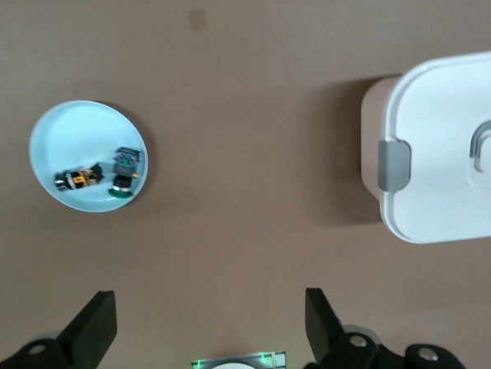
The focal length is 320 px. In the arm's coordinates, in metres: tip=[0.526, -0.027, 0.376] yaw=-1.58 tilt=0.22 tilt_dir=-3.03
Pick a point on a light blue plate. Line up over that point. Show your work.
Light blue plate: pixel (79, 133)
Spot straight below the gripper: (219, 140)
Gap right in the image: about -0.224 m
Gap up in the image: about 0.018 m
Image right, in the arm's axes = (cos(yaw), sin(yaw)) = (cos(-1.58), sin(-1.58)) = (-0.009, -1.000)
Image up, in the arm's axes = (-sin(yaw), cos(yaw)) = (1.000, -0.009)
Move = gap right * image right + gap up * image up = -0.224 * (-0.009, -1.000) + 0.018 * (1.000, -0.009) = (0.020, 0.224) m
Goal = tip + move = (0.526, -0.027) + (0.020, 0.224) = (0.546, 0.197) m
Distance to move = sqrt(0.020^2 + 0.224^2) = 0.225 m
Already lined up (within 0.02 m)? 0.225 >= 0.02, so no
